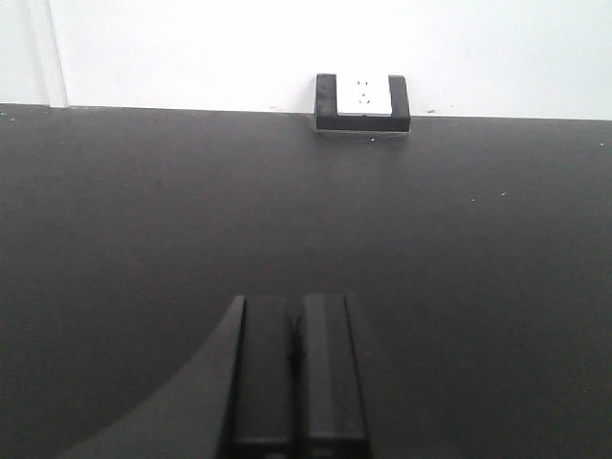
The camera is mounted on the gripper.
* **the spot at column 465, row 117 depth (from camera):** 83 centimeters
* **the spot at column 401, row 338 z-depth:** 34 centimeters
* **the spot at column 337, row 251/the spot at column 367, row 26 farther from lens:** The spot at column 367, row 26
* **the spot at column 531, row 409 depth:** 29 centimeters
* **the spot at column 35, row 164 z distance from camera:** 59 centimeters
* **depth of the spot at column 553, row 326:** 36 centimeters
